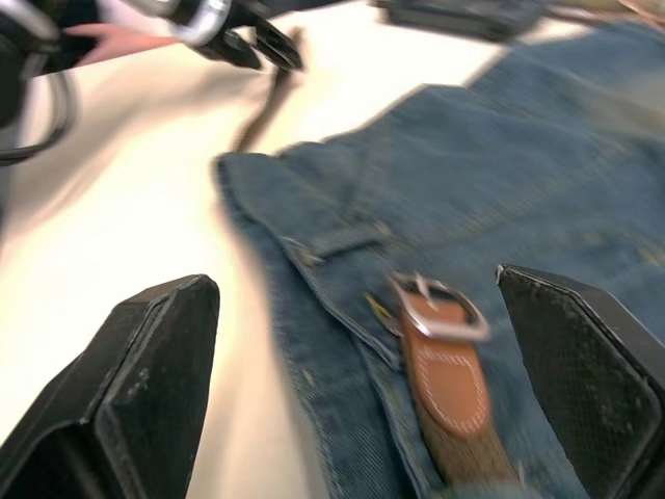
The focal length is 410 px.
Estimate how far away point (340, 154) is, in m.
0.288
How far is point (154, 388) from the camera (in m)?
0.062
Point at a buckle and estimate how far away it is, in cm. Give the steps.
Location: (421, 295)
Endpoints: (393, 288), (489, 337)
Span in pixels = √((489 - 393)² + (337 - 288)²) = 108 px
True span ≈ 4.2 cm
Distance = focal length · true span / span in pixels = 410 · 4.2 / 108 = 15.9 cm
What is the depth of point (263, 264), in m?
0.210
